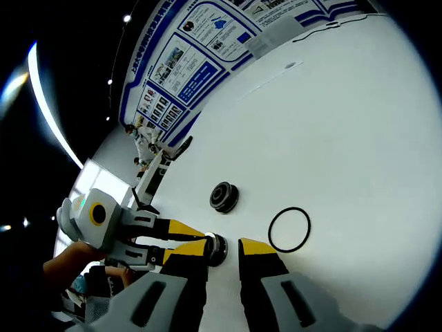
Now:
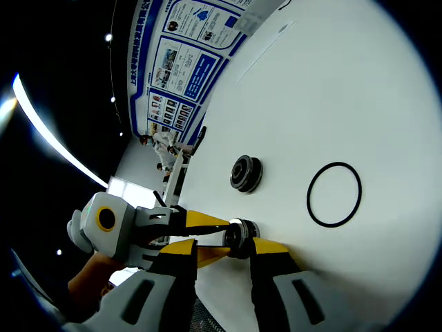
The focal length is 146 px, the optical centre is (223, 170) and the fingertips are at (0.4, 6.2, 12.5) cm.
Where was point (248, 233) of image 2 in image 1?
[219, 246]
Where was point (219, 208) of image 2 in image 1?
[195, 220]
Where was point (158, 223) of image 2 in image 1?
[143, 225]
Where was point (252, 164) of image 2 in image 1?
[231, 191]
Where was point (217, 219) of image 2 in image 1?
[195, 230]
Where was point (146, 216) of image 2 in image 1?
[132, 217]
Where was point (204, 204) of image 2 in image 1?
[180, 212]
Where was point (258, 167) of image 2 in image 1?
[235, 195]
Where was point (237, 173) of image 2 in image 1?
[217, 196]
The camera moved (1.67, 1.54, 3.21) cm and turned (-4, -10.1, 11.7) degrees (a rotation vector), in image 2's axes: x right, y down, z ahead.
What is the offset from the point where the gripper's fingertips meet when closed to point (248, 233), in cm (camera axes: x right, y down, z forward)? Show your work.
In image 1: (219, 246)
Lens distortion: too large to triangulate
Depth ~ 12.3 cm
Right of the camera ~ 2.3 cm
Down from the camera ~ 5.7 cm
Offset = (right, down, depth) - fingertips = (2.3, 5.7, 12.3) - (0.4, 6.2, 12.5) = (1.9, -0.5, -0.2) cm
Would the fingertips close on that exact spot? yes
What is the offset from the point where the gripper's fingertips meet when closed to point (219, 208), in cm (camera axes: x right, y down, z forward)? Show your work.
In image 1: (195, 220)
Lens distortion: too large to triangulate
Depth ~ 22.8 cm
Right of the camera = (x - centre x) * depth / focal length = (219 - 223) * 22.8 / 146 = -0.6 cm
Down from the camera = (y - centre y) * depth / focal length = (208 - 170) * 22.8 / 146 = 5.9 cm
Offset = (right, down, depth) - fingertips = (-0.6, 5.9, 22.8) - (0.4, 6.2, 12.5) = (-1.0, -0.3, 10.3) cm
Would the fingertips close on that exact spot? no
